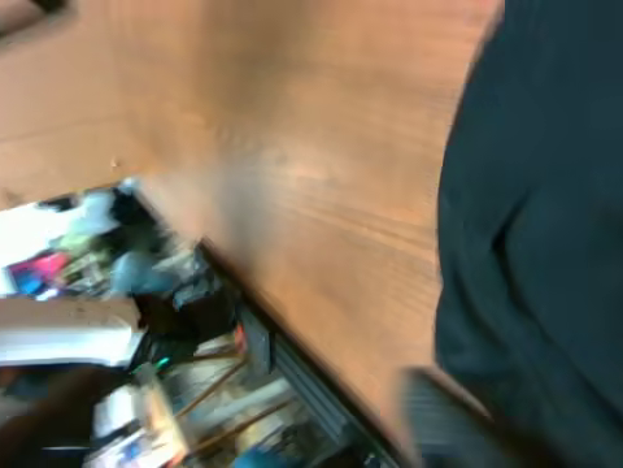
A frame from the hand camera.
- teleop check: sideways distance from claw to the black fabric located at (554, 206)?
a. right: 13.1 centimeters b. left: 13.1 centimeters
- a
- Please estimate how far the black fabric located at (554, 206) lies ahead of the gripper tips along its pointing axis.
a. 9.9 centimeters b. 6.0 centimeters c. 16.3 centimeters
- a
